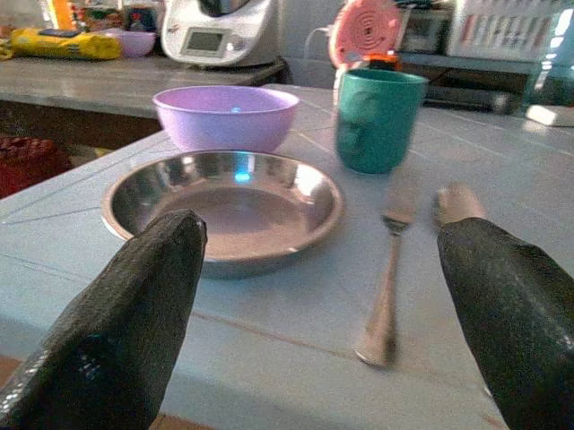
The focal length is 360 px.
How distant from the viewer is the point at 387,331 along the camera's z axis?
0.180m

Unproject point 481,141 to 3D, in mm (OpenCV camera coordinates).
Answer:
(272, -98, 513)

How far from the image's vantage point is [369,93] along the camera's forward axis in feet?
1.073

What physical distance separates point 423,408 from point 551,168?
0.399 metres

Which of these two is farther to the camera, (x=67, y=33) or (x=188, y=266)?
(x=67, y=33)

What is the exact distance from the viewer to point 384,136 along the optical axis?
34.0cm

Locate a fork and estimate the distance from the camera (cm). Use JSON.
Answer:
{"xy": [388, 280], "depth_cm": 21.5}

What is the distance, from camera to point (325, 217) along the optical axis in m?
0.253

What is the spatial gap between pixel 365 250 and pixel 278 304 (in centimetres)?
7.9

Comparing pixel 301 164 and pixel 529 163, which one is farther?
pixel 529 163

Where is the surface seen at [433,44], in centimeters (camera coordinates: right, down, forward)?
(30.5, -35.0, 76.4)

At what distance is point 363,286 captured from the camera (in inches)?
8.31

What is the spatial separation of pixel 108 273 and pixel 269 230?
19.3cm

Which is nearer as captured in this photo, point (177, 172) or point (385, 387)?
point (385, 387)

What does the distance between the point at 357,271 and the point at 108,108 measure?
54.3cm

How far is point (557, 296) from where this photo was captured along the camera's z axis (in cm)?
6.2

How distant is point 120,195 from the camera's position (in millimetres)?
243

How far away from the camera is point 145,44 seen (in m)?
1.067
